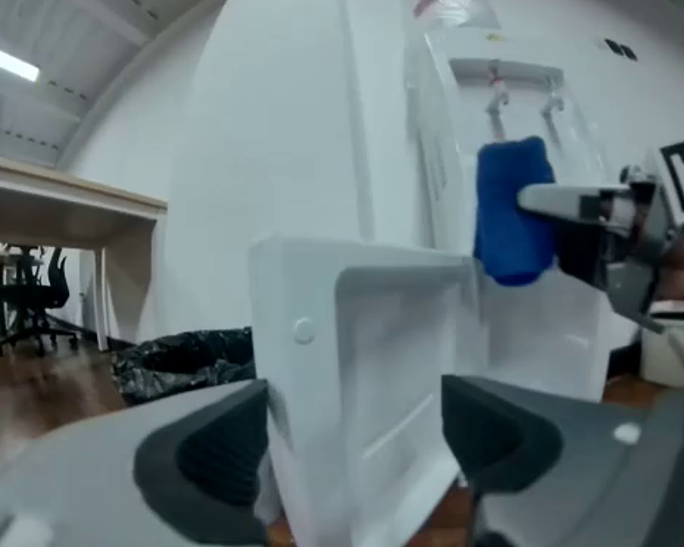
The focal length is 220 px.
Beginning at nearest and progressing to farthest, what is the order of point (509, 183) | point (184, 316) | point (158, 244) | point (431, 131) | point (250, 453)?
point (250, 453), point (509, 183), point (431, 131), point (184, 316), point (158, 244)

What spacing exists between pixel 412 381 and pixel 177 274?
58.3 centimetres

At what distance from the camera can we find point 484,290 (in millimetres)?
301

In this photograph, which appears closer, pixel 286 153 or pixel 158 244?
pixel 286 153

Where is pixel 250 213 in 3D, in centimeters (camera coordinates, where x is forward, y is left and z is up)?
(43.7, 19.1, 12.5)

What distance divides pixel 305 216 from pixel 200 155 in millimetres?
376

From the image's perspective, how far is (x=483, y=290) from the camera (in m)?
0.300

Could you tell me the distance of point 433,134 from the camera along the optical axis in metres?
0.397

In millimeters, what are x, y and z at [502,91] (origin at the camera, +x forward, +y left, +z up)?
(237, -245, 280)

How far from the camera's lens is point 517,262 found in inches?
7.11

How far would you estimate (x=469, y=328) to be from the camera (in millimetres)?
275

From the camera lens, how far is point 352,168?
373 mm

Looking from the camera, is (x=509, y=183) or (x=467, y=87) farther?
(x=467, y=87)

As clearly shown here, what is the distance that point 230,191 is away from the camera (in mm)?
455

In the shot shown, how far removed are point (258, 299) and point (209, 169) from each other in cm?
55.6

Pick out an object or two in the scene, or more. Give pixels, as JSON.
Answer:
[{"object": "door", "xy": [368, 383]}]

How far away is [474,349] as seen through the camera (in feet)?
0.910

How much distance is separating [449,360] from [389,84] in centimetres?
79.2
